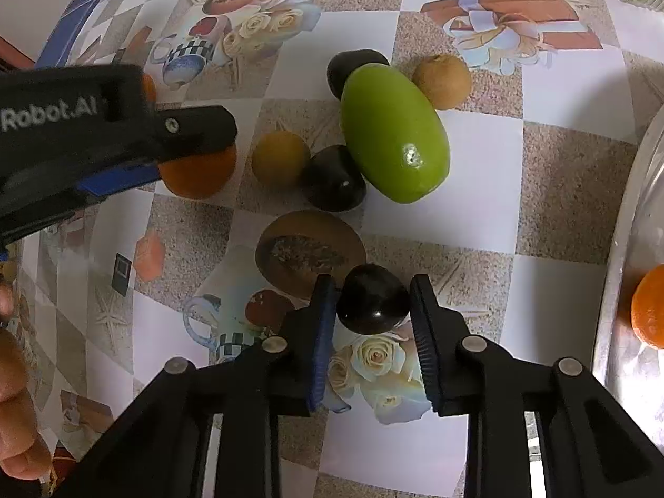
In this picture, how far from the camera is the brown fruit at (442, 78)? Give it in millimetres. 125 millimetres.
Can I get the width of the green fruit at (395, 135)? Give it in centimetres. 3.5 centimetres.
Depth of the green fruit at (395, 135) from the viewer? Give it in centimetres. 11.0 centimetres.
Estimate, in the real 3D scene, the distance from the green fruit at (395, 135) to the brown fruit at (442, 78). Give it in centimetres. 3.9 centimetres.
